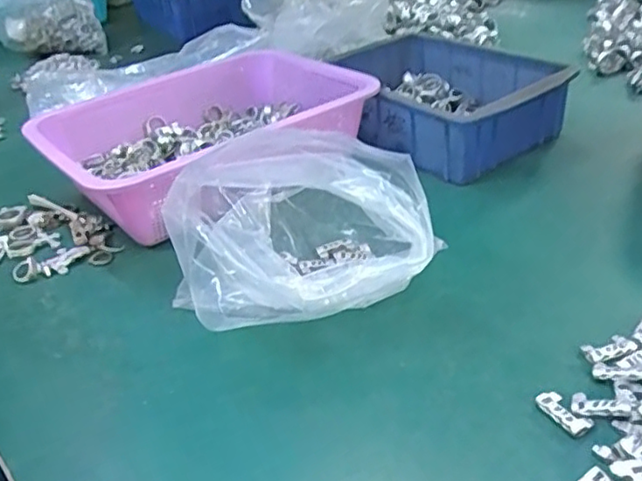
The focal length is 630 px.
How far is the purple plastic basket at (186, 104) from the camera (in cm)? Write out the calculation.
Edges: (72, 182), (380, 85)
Actual span ≈ 32.8 cm
Apparent span = √((380 - 72)² + (182 - 85)²) = 323 px
Depth = focal length · actual span / apparent span = 630 · 32.8 / 323 = 64.0 cm
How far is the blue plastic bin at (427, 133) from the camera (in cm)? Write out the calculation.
Edges: (332, 61), (564, 111)
Actual span ≈ 26.1 cm
Apparent span = √((564 - 332)² + (111 - 61)²) = 237 px
Depth = focal length · actual span / apparent span = 630 · 26.1 / 237 = 69.4 cm
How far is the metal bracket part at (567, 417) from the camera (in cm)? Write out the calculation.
Edges: (538, 394), (586, 432)
Actual span ≈ 3.5 cm
Apparent span = √((586 - 538)² + (432 - 394)²) = 61 px
Depth = focal length · actual span / apparent span = 630 · 3.5 / 61 = 36.1 cm
